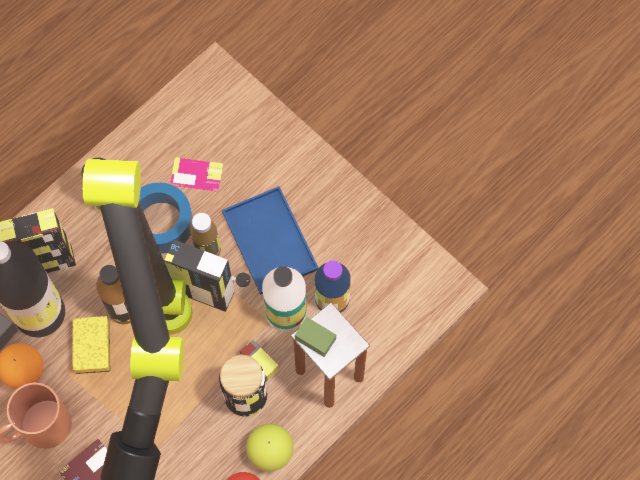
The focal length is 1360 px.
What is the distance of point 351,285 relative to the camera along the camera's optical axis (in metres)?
2.320

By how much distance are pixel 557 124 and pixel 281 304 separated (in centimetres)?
144.4

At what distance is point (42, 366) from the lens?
2233mm

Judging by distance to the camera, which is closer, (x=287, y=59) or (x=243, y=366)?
(x=243, y=366)

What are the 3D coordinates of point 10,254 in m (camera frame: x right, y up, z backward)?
(-0.462, -0.022, -2.024)

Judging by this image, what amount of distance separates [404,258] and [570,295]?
3.303ft

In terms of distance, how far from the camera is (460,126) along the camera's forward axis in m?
3.384

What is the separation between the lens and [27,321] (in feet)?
7.219

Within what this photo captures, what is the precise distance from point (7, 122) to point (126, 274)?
1.811 meters

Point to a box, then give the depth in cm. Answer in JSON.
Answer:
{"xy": [41, 238], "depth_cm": 218.2}

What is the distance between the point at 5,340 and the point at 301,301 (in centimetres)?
51.0

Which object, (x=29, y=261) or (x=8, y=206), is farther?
(x=8, y=206)

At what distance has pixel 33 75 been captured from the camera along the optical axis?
3.435 metres

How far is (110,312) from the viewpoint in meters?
2.245

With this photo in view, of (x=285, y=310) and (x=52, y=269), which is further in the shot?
(x=52, y=269)

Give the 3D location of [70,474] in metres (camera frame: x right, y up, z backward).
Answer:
(-0.402, -0.378, -2.182)

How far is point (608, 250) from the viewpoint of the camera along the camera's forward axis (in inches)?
128.73

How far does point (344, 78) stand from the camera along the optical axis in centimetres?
343.1

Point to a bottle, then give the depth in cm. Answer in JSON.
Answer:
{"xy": [205, 234], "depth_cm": 222.9}
